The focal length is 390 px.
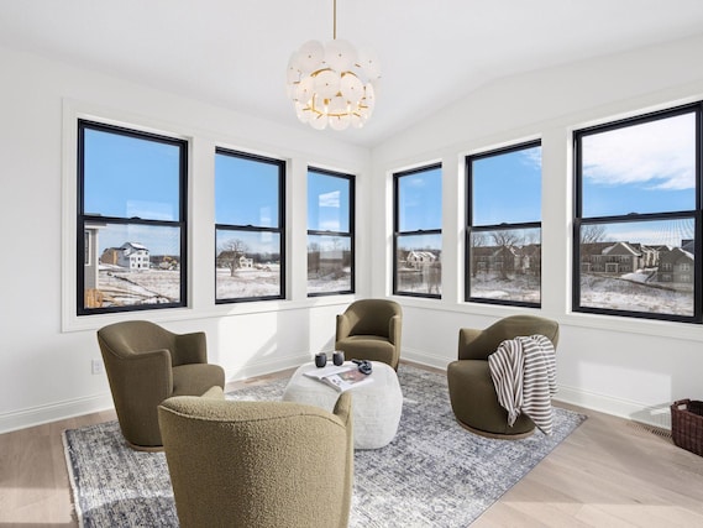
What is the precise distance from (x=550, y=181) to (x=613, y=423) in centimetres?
216

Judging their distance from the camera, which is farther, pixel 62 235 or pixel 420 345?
pixel 420 345

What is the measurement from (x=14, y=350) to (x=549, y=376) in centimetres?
394

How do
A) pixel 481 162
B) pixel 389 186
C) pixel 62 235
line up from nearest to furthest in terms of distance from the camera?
pixel 62 235 < pixel 481 162 < pixel 389 186

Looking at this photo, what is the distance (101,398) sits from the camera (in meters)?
3.34

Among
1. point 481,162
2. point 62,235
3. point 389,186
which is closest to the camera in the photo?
point 62,235

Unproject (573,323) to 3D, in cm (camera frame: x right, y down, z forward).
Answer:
(203, 54, 352)

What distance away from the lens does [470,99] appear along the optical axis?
4282 millimetres

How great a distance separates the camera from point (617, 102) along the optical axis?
3221 millimetres

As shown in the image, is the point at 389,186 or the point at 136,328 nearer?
the point at 136,328

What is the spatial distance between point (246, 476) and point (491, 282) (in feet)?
12.1

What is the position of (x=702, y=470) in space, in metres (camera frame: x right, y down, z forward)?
(2.17, 1.28, 2.38)

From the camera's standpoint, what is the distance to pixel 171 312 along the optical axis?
3739 mm

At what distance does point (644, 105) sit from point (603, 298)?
1630 mm

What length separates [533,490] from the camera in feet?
7.16

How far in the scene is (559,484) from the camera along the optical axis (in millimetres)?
2244

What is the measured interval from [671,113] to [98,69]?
4.71 metres

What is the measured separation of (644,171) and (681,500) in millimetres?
2459

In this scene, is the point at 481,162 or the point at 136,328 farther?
the point at 481,162

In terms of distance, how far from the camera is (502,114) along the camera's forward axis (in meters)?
4.02

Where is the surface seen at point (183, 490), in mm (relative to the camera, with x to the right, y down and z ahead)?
(-567, 764, 1318)

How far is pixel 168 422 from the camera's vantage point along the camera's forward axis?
126 cm

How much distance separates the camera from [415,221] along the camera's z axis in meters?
5.15
